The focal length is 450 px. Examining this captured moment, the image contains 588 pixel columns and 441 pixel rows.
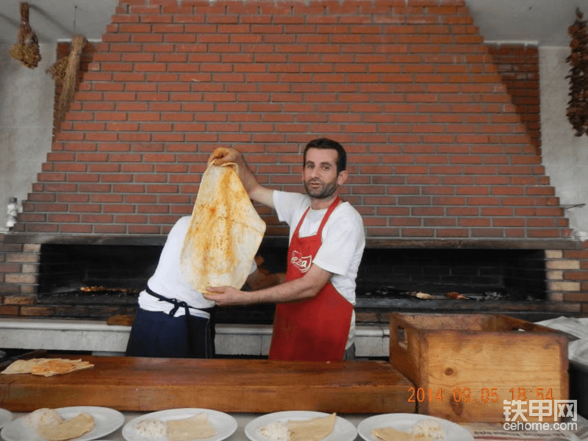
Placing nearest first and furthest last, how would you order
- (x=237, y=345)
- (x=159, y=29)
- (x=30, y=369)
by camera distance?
(x=30, y=369), (x=237, y=345), (x=159, y=29)

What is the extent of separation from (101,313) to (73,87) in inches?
69.8

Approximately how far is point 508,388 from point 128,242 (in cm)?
255

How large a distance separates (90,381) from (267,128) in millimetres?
2299

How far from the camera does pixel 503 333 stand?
3.53 ft

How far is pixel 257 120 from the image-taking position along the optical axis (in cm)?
315

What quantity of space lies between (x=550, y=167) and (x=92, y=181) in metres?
3.76

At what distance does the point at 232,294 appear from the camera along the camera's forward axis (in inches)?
62.7

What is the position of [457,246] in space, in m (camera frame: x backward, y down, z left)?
(-2.97, 0.17, -1.08)

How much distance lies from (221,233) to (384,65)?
1.98 metres

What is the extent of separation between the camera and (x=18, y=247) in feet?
9.90

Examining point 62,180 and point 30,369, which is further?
point 62,180

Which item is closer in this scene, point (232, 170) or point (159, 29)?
point (232, 170)

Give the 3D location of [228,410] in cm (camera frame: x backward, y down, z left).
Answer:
(-110, 46, 16)

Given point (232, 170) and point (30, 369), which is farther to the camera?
point (232, 170)

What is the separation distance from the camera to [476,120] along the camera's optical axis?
3.12 m

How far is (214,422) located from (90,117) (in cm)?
273

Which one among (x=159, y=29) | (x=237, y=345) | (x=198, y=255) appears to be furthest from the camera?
(x=159, y=29)

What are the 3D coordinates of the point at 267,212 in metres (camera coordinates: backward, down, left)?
(-3.08, -0.06, 0.18)

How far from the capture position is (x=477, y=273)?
351 cm

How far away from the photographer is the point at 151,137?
313 cm

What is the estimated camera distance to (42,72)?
4137 millimetres

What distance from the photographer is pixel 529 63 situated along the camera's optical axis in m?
3.91
